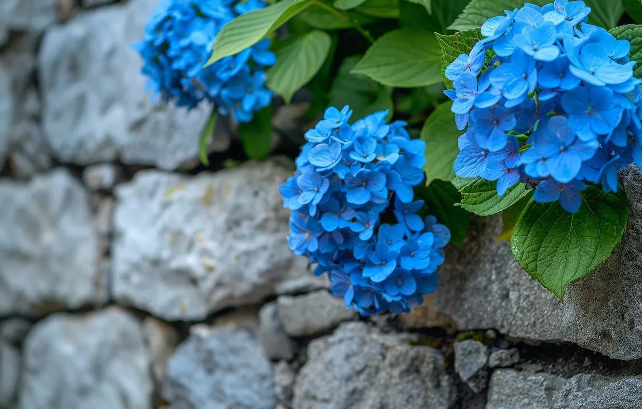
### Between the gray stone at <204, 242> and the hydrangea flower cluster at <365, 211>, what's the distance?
0.308 meters

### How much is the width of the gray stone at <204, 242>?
0.195 meters

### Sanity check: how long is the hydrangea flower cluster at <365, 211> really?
0.164 meters

